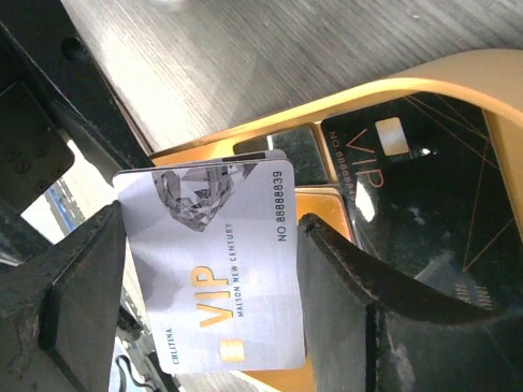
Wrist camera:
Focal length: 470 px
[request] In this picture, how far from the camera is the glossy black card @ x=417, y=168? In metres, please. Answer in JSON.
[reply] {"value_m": 0.135}
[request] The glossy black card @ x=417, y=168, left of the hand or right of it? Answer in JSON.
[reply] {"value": "right"}
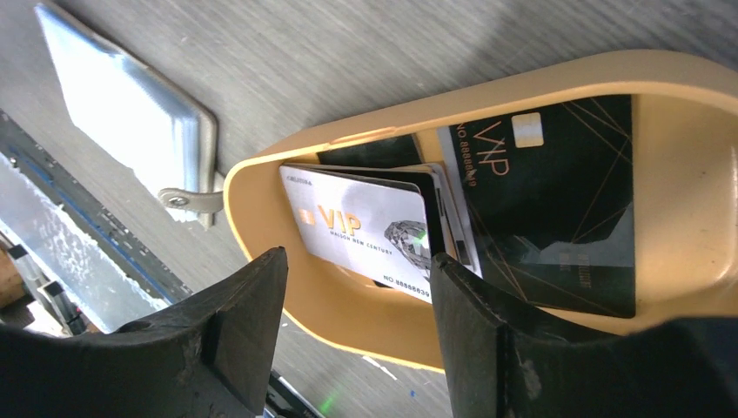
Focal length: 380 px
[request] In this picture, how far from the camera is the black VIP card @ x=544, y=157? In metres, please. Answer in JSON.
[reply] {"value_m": 0.124}
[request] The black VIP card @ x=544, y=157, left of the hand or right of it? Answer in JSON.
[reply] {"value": "right"}
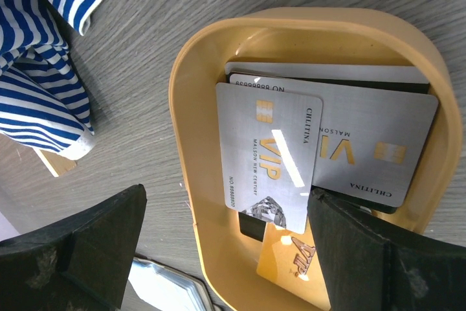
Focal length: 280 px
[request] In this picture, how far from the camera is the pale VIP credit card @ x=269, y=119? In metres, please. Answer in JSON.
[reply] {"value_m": 0.133}
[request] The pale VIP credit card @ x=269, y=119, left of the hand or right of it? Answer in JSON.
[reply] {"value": "right"}
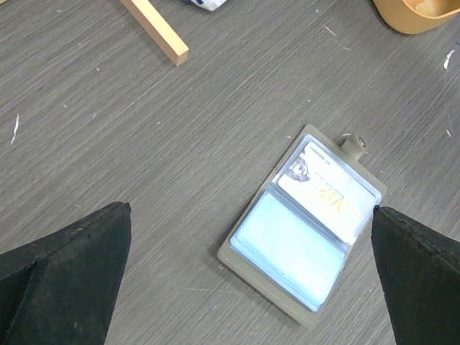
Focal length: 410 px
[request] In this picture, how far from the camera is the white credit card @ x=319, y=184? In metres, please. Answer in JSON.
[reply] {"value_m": 0.377}
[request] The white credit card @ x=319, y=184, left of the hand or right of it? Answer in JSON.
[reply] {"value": "right"}
